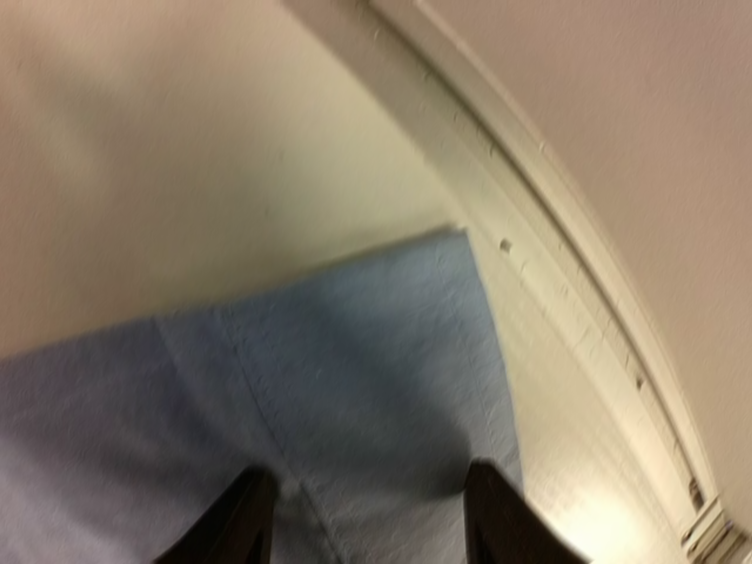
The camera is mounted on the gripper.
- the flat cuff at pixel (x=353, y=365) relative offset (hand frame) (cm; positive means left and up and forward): +0, +3, +2
